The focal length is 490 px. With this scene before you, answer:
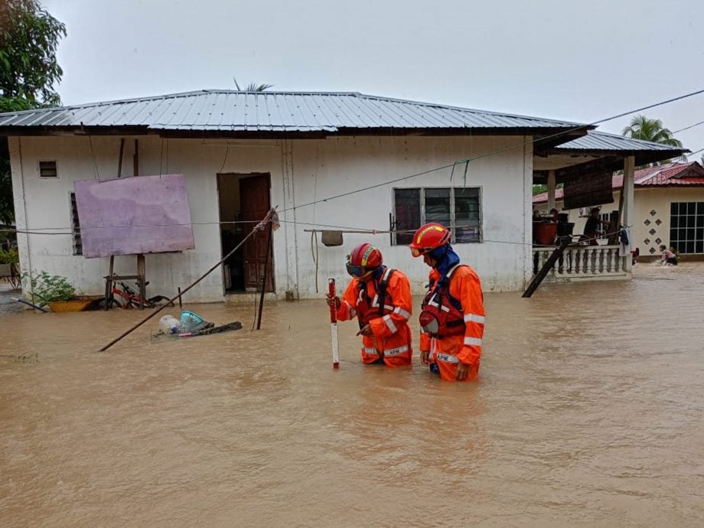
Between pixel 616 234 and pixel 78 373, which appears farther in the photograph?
pixel 616 234

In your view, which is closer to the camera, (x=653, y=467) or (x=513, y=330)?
(x=653, y=467)

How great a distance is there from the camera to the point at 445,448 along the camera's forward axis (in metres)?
2.96

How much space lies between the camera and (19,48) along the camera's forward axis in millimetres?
10701

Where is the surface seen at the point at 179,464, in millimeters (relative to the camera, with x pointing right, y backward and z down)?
(-998, -2807, 1160)

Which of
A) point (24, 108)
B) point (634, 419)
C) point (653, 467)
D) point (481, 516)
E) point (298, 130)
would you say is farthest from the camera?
point (24, 108)

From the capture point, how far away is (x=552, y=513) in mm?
2252

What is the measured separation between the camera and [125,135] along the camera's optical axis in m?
9.04

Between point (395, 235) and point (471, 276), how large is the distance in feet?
21.6

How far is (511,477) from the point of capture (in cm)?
259

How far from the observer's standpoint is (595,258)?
12.6 meters

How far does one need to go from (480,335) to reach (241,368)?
7.96ft

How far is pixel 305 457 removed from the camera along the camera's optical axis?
287cm

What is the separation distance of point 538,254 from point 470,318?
9088mm

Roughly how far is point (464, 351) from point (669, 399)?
1539mm

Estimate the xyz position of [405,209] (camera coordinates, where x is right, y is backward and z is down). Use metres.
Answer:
(1.16, -10.56, -1.18)

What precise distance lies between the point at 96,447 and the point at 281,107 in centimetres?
968

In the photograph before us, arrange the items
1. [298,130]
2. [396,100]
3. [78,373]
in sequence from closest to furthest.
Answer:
1. [78,373]
2. [298,130]
3. [396,100]

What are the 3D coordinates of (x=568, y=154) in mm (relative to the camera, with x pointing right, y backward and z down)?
(5356, -12120, -2696)

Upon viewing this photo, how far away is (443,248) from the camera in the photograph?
415cm

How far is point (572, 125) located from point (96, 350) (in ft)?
31.9

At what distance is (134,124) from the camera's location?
29.4 feet

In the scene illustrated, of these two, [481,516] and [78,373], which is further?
[78,373]
